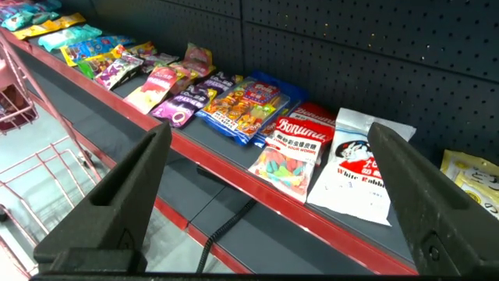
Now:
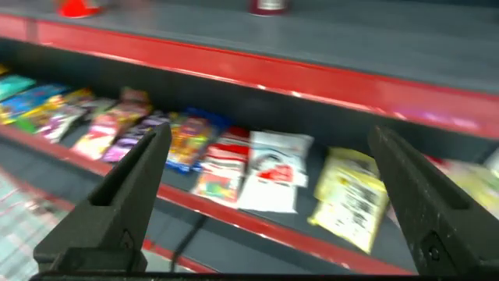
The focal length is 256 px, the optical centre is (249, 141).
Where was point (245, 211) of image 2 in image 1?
[314, 208]
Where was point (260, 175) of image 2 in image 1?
[345, 165]
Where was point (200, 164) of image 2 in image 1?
[264, 138]
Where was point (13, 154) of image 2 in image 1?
[76, 104]
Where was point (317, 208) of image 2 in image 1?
hidden
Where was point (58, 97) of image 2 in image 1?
[121, 47]
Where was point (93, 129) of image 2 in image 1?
[149, 81]
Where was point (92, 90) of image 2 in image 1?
[155, 45]
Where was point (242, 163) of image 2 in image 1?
[319, 145]
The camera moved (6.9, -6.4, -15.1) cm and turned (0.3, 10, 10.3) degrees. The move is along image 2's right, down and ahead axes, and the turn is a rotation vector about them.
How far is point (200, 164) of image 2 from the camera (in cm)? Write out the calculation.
Match in image 1: (264, 138)
Lens distortion: small
With the camera's turn undone = (264, 138) rotated by (-0.3, -10, -10.3) degrees = (219, 141)
Shift in y = 141 - 164 = -23 px
Pixels from centre = 141 - 141 = 0 px
Depth = (focal length * move down - pixels from centre * move ahead) / shift = (256 * (-6.4) - 0 * (-15.1)) / (-23) = (-1638.4 - 0) / (-23) = -1638.4 / (-23) = 71.2 cm
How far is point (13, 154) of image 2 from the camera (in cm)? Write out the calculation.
Match in image 1: (76, 104)
Lens distortion: small
With the camera's turn undone = (76, 104) rotated by (-0.3, -10, -10.3) degrees = (-3, 141)
Shift in x = -3 - 13 = -16 px
Pixels from centre = -3 - 249 = -252 px
Depth = (focal length * move right - pixels from centre * move ahead) / shift = (256 * 6.9 - (-252) * (-15.1)) / (-16) = (1766.4 - 3805.2) / (-16) = -2038.8 / (-16) = 127.4 cm
